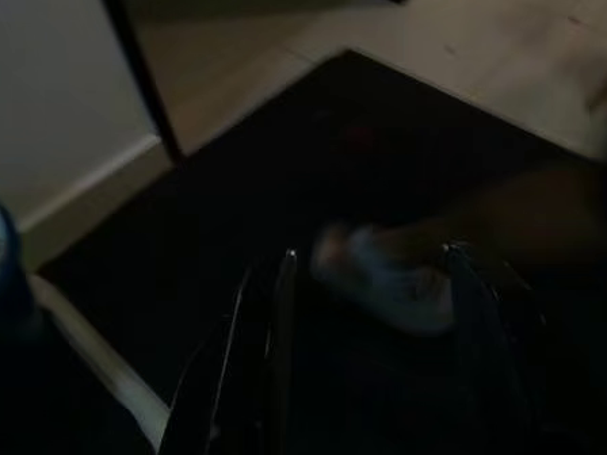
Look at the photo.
pixel column 493, row 324 camera depth ... 8.1 centimetres
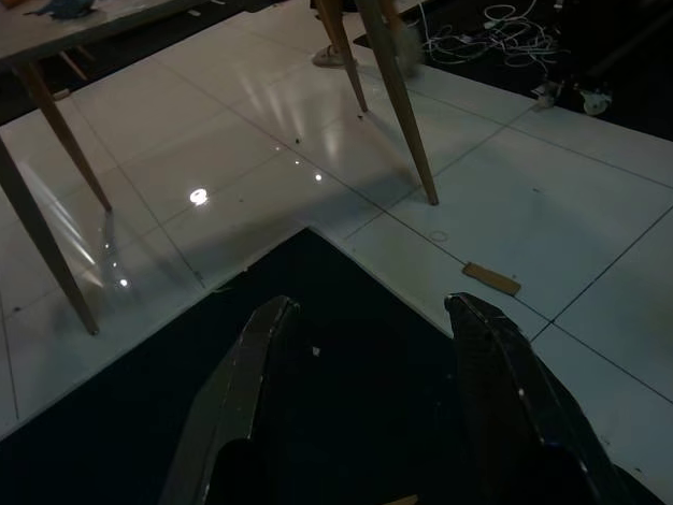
pixel column 600, row 94 camera depth ... 131.3 centimetres
